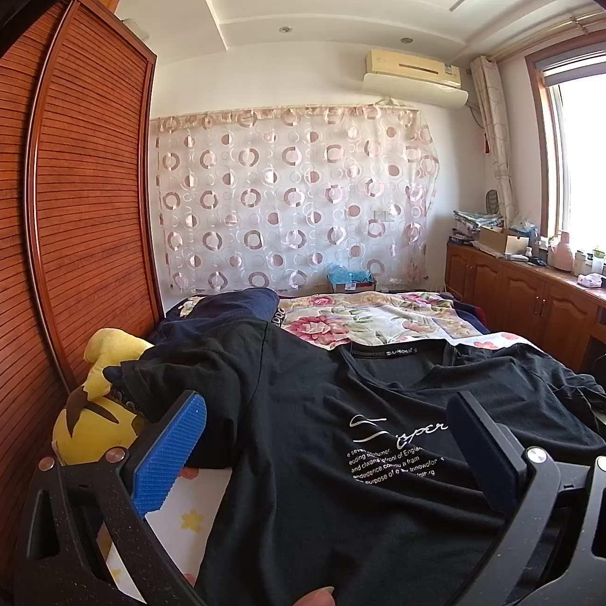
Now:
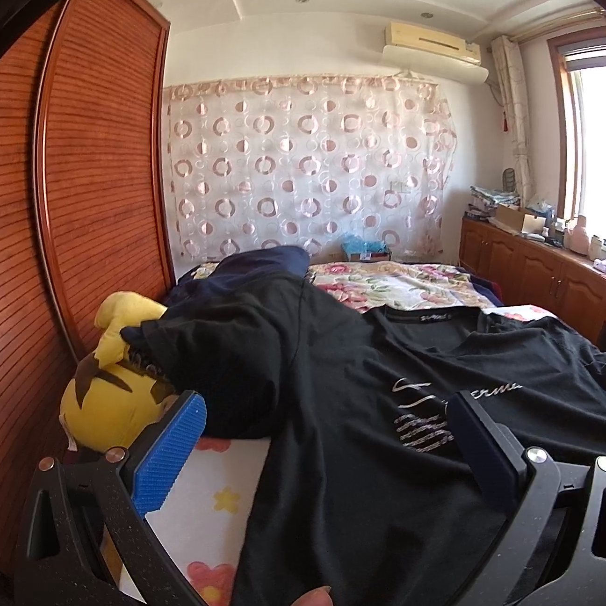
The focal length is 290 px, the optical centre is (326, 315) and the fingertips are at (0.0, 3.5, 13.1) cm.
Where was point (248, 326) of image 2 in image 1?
[210, 370]
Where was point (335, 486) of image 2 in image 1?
[285, 513]
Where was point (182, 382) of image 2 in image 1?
[156, 417]
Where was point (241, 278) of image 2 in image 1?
[210, 322]
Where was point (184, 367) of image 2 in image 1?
[156, 405]
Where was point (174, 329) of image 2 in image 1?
[147, 371]
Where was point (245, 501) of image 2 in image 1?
[207, 522]
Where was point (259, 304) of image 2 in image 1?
[221, 349]
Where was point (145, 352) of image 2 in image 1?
[124, 390]
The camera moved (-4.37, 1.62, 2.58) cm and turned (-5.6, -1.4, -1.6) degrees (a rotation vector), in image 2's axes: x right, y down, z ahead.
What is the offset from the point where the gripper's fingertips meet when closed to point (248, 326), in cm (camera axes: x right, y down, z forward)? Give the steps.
Match in image 1: (210, 370)
Lens distortion: too large to triangulate
Depth ~ 27.2 cm
Right of the camera ~ -7.5 cm
Down from the camera ~ 1.1 cm
From the fingertips = (right, down, depth) - fingertips = (-7.5, 1.1, 27.2) - (0.0, 3.5, 13.1) = (-7.5, -2.4, 14.1) cm
Is that point where the fingertips would close? no
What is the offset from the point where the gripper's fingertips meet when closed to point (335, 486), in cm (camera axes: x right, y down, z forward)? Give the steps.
Match in image 1: (285, 513)
Lens distortion: too large to triangulate
Depth ~ 20.6 cm
Right of the camera ~ 0.7 cm
Down from the camera ~ 14.0 cm
From the fingertips = (right, down, depth) - fingertips = (0.7, 14.0, 20.6) - (0.0, 3.5, 13.1) = (0.7, 10.5, 7.5) cm
Is that point where the fingertips would close? no
